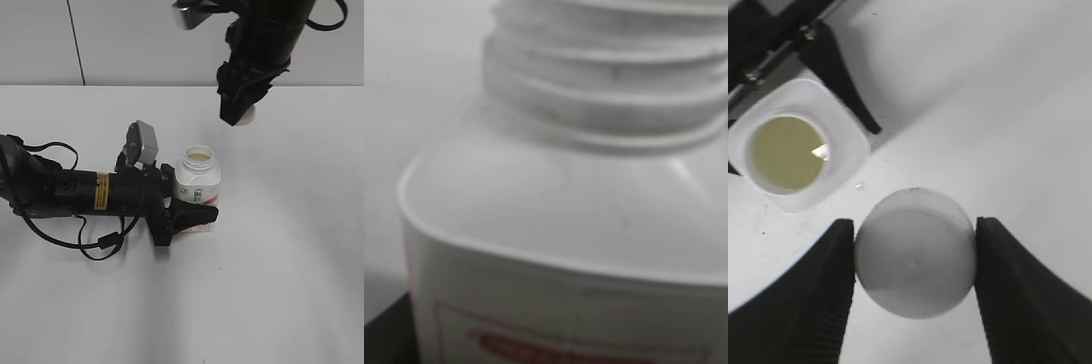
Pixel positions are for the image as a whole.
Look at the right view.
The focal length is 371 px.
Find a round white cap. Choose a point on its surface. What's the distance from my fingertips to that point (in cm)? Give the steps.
Where the fingertips would meet: pixel (916, 246), depth ≈ 12.1 cm
Round white cap: pixel (915, 262), depth ≈ 11.1 cm
Forward = object depth − fingertip depth = 11.1 − 12.1 = -1.0 cm
Right of the fingertips ≈ 0.0 cm
Down from the fingertips ≈ 0.3 cm
Total distance = √(forward² + right² + down²) = √((-1.0)² + 0.0² + 0.3²) = 1.0 cm
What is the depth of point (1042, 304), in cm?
7.3
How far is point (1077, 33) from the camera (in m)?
0.267
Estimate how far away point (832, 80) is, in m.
0.215
